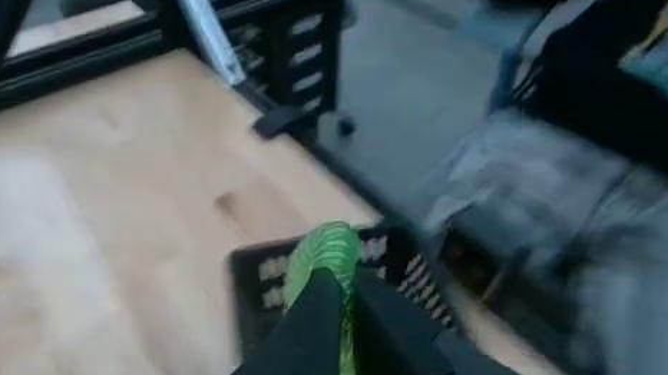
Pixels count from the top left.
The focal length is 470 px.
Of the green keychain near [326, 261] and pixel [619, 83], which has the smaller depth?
The green keychain near [326, 261], I think.

